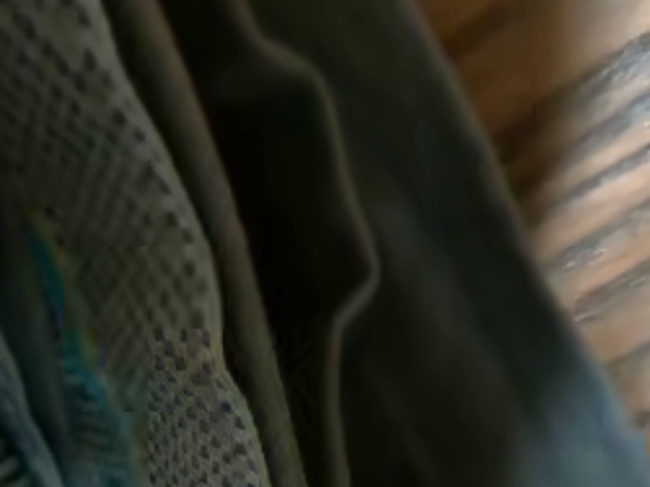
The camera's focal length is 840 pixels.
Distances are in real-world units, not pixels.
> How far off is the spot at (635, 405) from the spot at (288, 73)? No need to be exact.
5 cm.
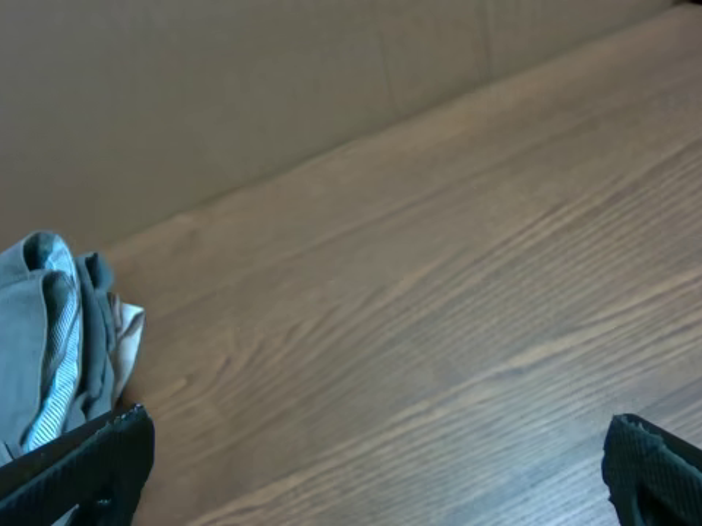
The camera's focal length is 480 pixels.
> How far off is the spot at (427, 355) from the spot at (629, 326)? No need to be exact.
15 cm.
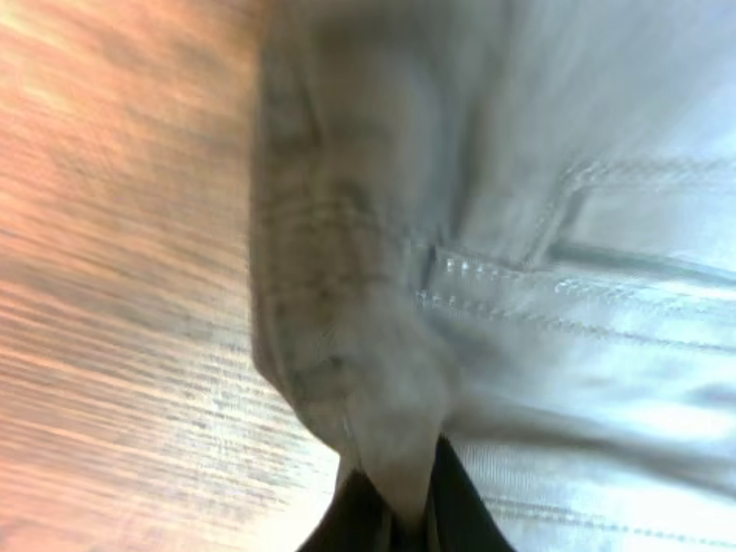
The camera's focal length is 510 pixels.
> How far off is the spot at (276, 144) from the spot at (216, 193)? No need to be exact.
2 cm.
